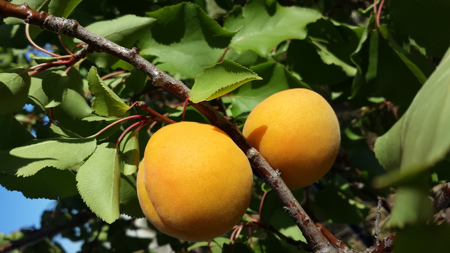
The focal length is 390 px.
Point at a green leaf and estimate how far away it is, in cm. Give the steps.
Pixel: (184, 39)
Opposite edges: (142, 38), (229, 42)
Size in the image = √((229 − 142)² + (42 − 38)²) = 87 px
True size ≈ 4.8 cm
Depth = focal length × true size / size in the image = 390 × 4.8 / 87 = 21.5 cm
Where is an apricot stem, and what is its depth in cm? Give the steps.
Pixel: (118, 122)
Opposite edges: (90, 136), (146, 116)
Size in the image = √((146 − 90)² + (136 − 116)²) = 59 px
True size ≈ 2.6 cm
Depth = focal length × true size / size in the image = 390 × 2.6 / 59 = 17.2 cm
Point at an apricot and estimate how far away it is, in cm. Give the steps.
Pixel: (193, 181)
Opposite edges: (170, 124), (216, 236)
Size in the image = √((216 − 170)² + (236 − 124)²) = 121 px
True size ≈ 4.7 cm
Depth = focal length × true size / size in the image = 390 × 4.7 / 121 = 15.1 cm
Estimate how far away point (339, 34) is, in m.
0.251
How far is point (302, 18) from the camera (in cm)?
22.9
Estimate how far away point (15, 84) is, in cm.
18.4
